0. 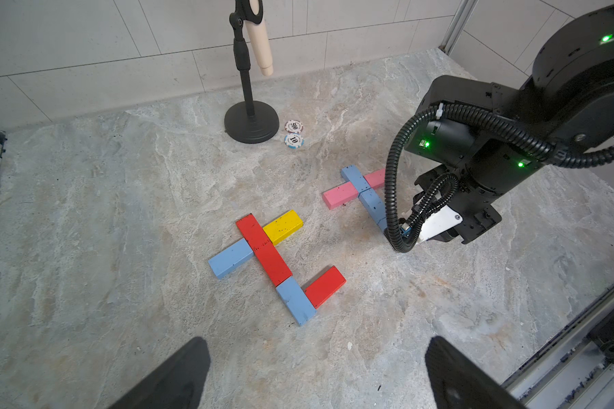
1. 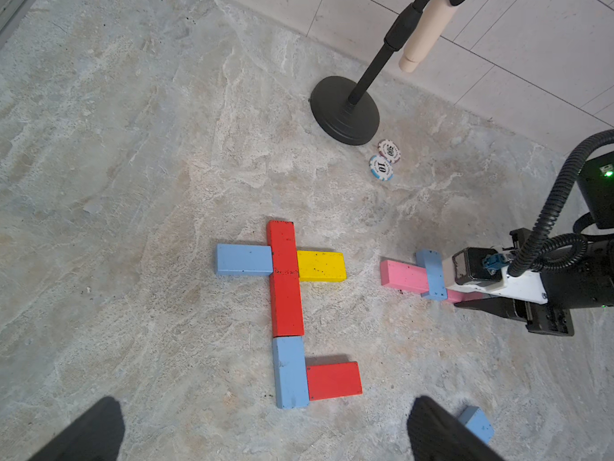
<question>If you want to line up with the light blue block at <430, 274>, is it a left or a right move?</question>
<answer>Right.</answer>
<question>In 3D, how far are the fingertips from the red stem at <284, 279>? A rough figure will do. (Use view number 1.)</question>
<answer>23 cm.</answer>
